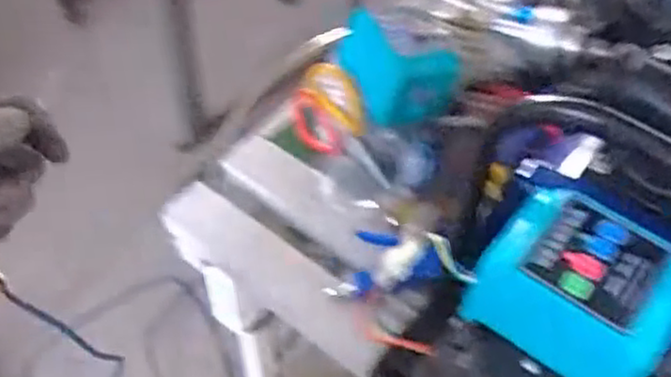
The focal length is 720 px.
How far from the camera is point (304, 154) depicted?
0.898 meters

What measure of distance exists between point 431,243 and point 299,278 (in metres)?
0.192

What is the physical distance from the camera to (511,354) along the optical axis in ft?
1.740

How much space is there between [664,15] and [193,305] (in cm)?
107.1

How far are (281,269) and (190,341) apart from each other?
75.6cm

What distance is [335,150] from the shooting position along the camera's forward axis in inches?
33.96

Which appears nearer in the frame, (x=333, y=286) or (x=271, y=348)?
(x=333, y=286)

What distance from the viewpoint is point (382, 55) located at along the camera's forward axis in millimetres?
829

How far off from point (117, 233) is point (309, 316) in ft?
3.822

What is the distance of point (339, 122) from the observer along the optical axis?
2.798ft

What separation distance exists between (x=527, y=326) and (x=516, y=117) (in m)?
0.152

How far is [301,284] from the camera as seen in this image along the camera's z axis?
2.529 ft

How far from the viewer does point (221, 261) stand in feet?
2.703

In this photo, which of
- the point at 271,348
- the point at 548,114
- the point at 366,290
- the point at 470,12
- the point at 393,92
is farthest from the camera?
the point at 271,348

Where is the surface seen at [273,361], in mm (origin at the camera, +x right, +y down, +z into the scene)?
(-116, 320, 1325)

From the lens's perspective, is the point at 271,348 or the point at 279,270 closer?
the point at 279,270

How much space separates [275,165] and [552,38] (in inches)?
14.07

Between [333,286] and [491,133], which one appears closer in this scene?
[491,133]

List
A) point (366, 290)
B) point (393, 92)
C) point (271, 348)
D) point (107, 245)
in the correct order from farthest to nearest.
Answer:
point (107, 245), point (271, 348), point (393, 92), point (366, 290)

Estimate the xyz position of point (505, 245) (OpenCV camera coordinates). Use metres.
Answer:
(0.122, 0.041, 0.524)

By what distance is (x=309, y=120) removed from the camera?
90.1 centimetres

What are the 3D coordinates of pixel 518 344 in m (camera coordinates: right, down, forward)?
(0.132, 0.113, 0.528)

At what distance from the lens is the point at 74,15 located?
2.164 metres
